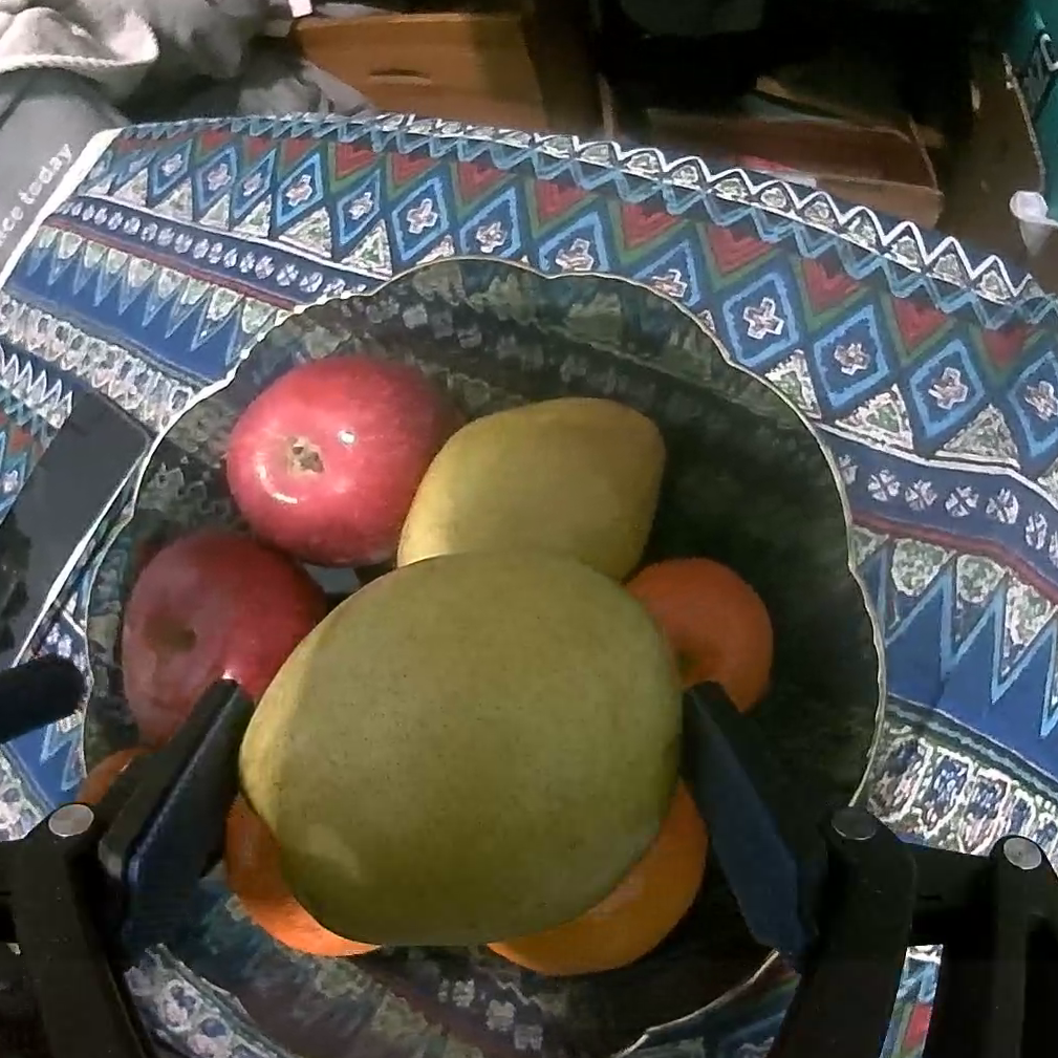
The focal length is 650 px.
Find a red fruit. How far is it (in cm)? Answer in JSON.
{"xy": [326, 457], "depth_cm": 17.7}
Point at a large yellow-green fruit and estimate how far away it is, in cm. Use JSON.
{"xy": [460, 760], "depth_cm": 8.3}
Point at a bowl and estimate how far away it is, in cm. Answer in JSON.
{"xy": [396, 1001], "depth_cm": 17.0}
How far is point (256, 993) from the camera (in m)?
0.176
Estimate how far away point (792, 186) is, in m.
0.193
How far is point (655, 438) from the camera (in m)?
0.168
